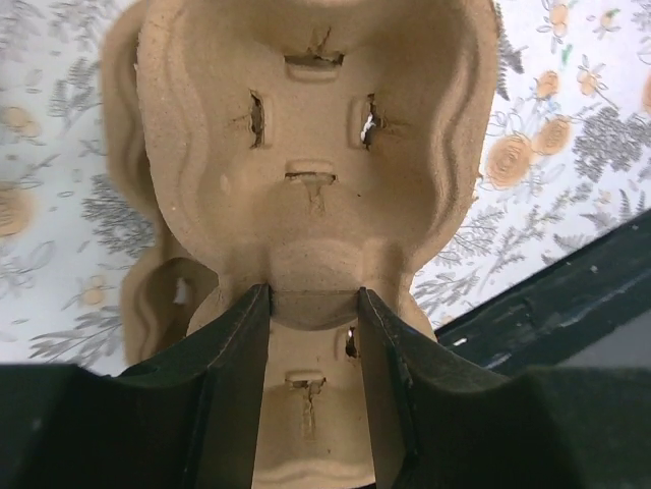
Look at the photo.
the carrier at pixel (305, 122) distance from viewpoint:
15.9 cm
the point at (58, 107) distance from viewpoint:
20.2 cm
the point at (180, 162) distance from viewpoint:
12.3 cm
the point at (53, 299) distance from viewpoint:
23.8 cm
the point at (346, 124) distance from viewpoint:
16.1 cm
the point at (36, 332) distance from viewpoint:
24.2 cm
